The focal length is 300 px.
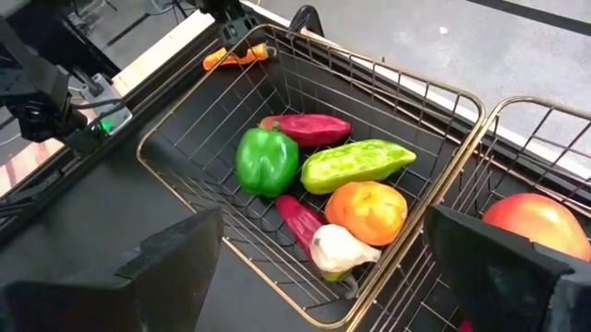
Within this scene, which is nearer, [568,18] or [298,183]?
[298,183]

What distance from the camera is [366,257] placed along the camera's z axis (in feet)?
0.868

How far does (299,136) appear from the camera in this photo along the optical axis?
397mm

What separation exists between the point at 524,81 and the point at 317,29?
1.217 metres

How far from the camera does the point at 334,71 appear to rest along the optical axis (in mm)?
463

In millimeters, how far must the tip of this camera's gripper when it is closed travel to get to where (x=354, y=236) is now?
193

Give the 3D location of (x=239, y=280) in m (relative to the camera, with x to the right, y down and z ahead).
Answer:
(-0.074, 0.136, 0.356)

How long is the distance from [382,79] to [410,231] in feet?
0.852

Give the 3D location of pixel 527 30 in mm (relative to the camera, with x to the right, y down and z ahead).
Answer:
(1066, -641, 1400)

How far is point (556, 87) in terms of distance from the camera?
1.240 m

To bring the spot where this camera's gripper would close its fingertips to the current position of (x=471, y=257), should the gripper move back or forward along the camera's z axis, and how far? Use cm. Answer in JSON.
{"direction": "back", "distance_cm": 2.7}

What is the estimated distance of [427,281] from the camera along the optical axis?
304mm

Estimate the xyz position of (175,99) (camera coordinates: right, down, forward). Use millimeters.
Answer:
(-228, -123, 543)

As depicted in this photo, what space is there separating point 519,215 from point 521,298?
23.0cm

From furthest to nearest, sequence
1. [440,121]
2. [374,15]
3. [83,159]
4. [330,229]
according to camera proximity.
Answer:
[374,15]
[83,159]
[440,121]
[330,229]

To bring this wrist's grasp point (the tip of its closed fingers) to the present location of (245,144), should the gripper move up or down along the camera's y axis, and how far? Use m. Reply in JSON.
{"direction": "up", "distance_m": 0.045}

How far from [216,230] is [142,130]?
1.660ft

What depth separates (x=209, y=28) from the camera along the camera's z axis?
23.19 inches

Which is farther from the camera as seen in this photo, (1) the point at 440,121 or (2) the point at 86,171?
(2) the point at 86,171

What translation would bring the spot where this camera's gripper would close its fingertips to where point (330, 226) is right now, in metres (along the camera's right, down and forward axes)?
(0.017, 0.040, 0.183)

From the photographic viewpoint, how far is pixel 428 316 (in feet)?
0.947

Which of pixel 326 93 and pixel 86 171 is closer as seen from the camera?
pixel 326 93

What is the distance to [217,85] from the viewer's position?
0.530 meters

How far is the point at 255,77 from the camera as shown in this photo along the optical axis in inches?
20.18

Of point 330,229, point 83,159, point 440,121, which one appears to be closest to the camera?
point 330,229

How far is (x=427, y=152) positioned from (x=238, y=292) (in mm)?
282

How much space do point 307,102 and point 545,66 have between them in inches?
54.60
